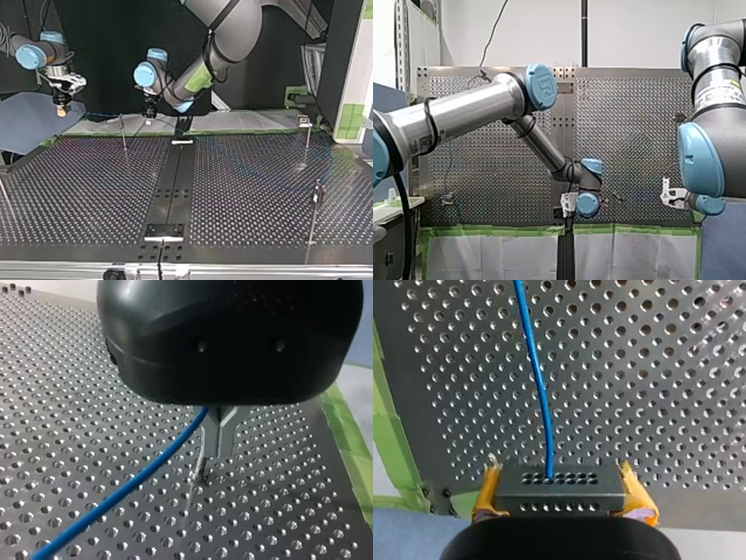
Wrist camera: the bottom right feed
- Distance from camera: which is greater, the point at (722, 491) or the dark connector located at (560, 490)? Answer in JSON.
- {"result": "point at (722, 491)"}
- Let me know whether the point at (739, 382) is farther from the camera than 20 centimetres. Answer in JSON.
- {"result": true}
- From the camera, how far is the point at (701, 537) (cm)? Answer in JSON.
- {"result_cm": 42}
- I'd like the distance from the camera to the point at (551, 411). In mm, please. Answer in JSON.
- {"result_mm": 353}
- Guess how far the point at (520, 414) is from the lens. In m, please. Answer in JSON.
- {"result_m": 0.36}
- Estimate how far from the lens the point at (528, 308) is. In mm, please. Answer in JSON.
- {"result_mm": 302}
